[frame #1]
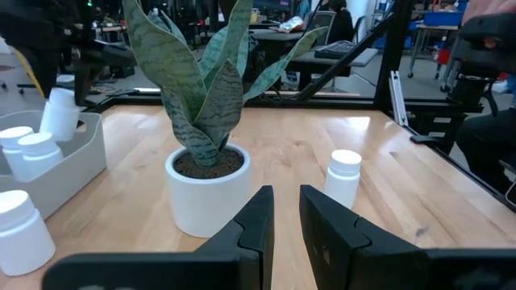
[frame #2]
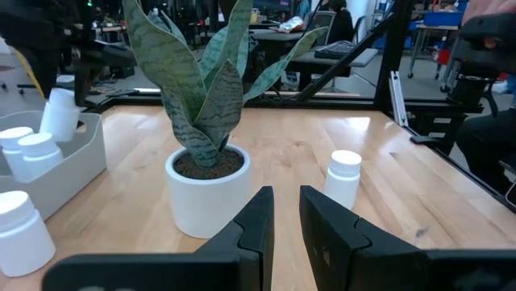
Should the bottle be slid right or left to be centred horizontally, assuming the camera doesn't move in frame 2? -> right
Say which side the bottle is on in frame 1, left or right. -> left
